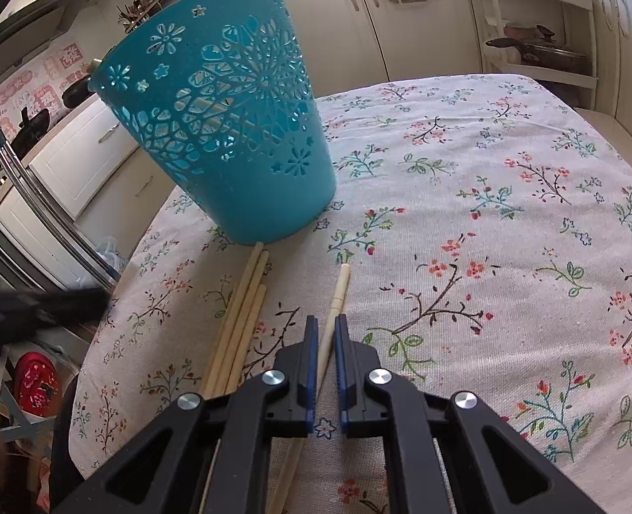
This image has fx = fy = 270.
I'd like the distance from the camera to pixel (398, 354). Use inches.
4.3 in
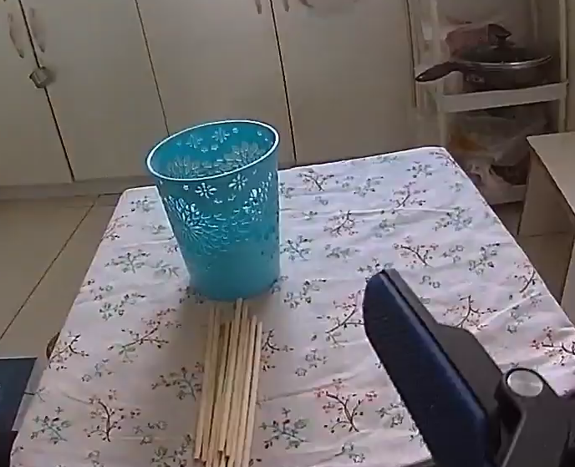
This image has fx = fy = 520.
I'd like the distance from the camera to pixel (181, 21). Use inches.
50.6 in
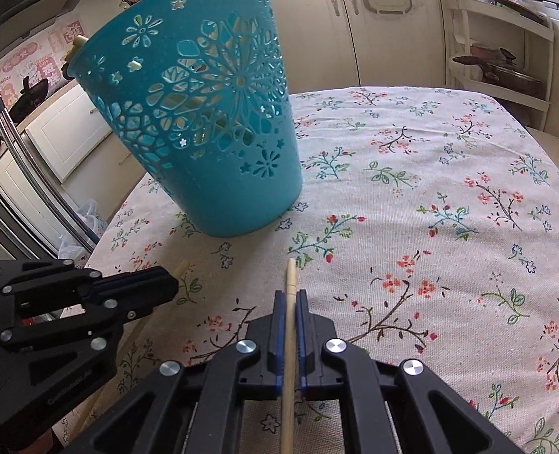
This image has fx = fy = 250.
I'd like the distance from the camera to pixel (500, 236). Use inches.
4.2 in
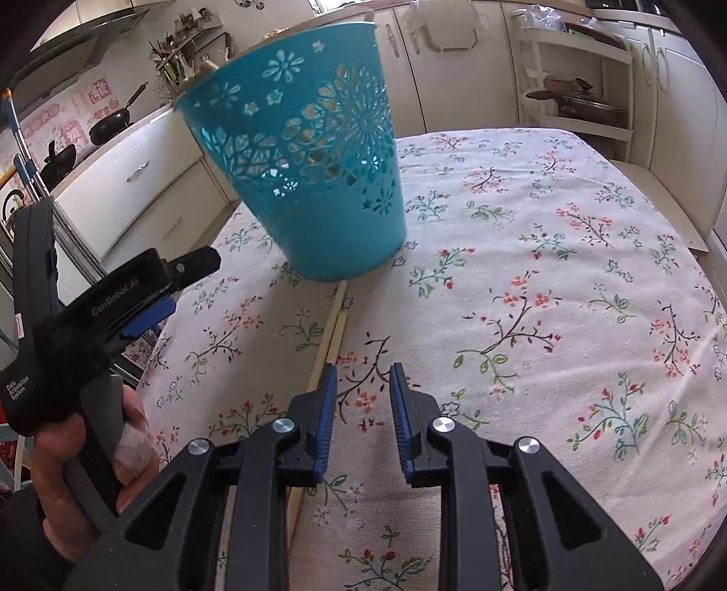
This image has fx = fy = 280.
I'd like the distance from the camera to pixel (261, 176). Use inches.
5.1 in
